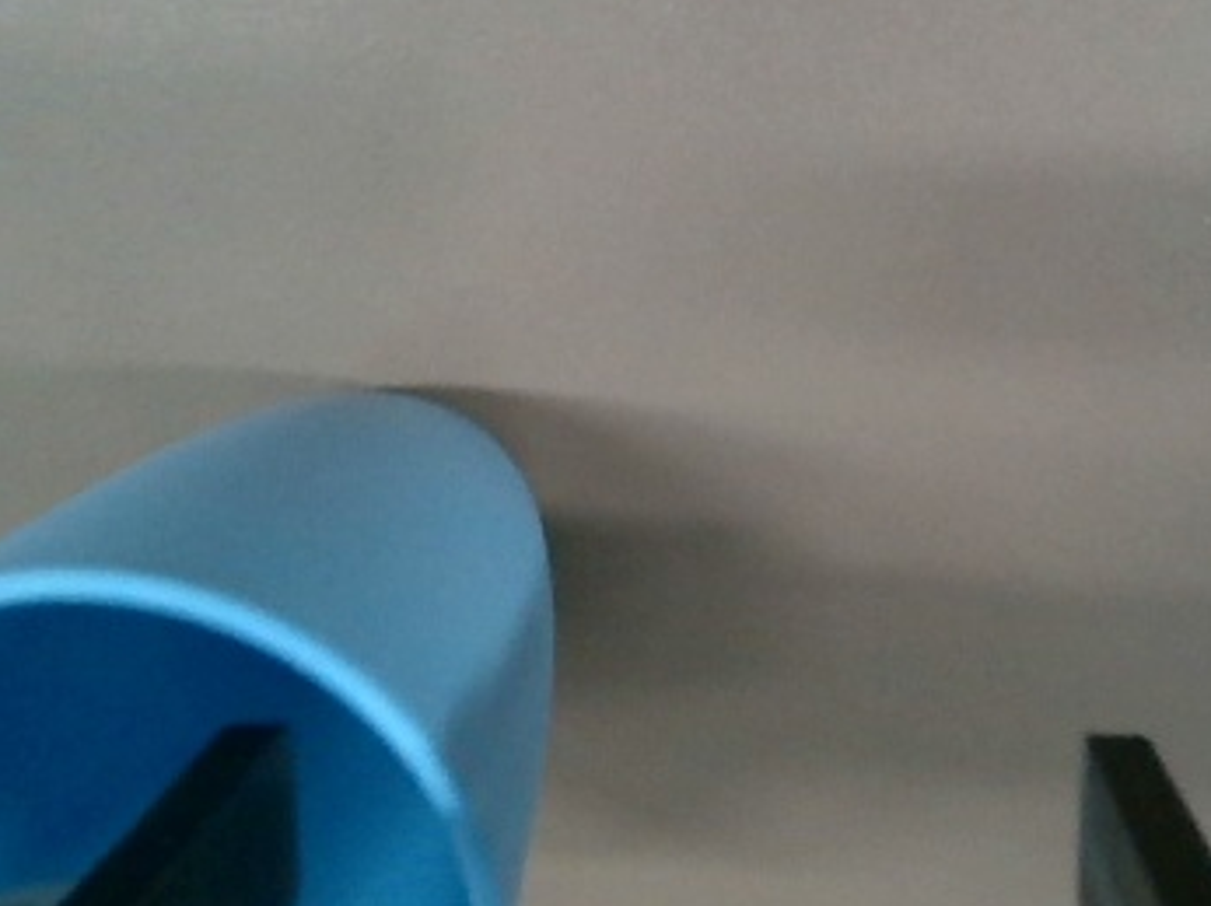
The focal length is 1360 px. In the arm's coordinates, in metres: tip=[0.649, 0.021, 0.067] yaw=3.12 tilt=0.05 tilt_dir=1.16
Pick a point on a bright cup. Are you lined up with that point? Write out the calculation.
Bright cup: at (327, 568)
Spot straight below the gripper: (731, 548)
Error right in the picture ≈ -0.039 m
Error up in the picture ≈ 0.032 m
Picture right, in the arm's axes = (cos(yaw), sin(yaw)) = (cos(3.12), sin(3.12)) = (-1.000, 0.022)
Picture up, in the arm's axes = (-sin(yaw), cos(yaw)) = (-0.022, -1.000)
Move = error right × picture right + error up × picture up = -0.039 × (-1.000, 0.022) + 0.032 × (-0.022, -1.000) = (0.038, -0.033) m
New position = tip + move = (0.649, 0.021) + (0.038, -0.033) = (0.687, -0.012) m
Distance to move = √(0.038² + (-0.033)²) = 0.050 m
Lined up (within 0.02 m)? 0.050 ≥ 0.02, so no
